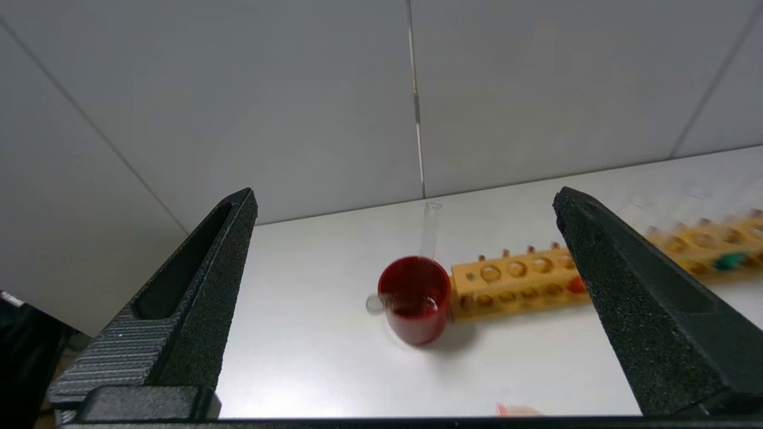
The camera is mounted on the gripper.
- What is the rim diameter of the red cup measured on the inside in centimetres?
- 7.3 cm
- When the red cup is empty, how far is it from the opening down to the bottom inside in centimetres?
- 7.9 cm
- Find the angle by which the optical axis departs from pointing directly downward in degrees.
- 40 deg
